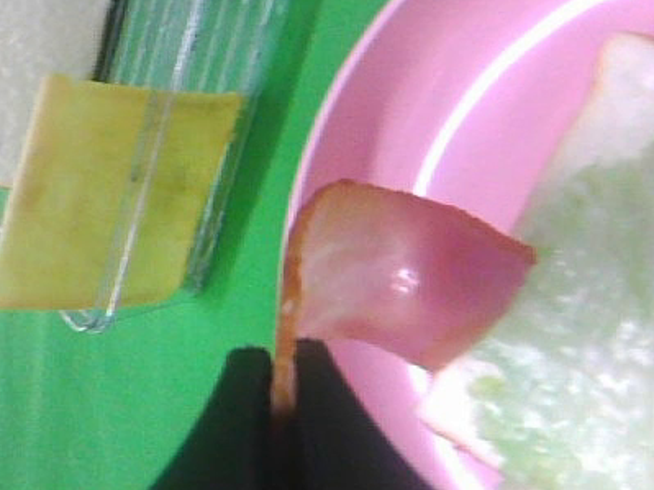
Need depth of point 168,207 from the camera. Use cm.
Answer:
I'd estimate 27 centimetres.
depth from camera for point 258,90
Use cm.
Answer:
About 29 centimetres from the camera.
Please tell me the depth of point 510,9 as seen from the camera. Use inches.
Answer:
The camera is 8 inches from point 510,9.
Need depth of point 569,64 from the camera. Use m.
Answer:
Depth: 0.21 metres.
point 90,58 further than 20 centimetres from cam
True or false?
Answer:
True
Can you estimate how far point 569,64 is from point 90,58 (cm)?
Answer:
~21 centimetres
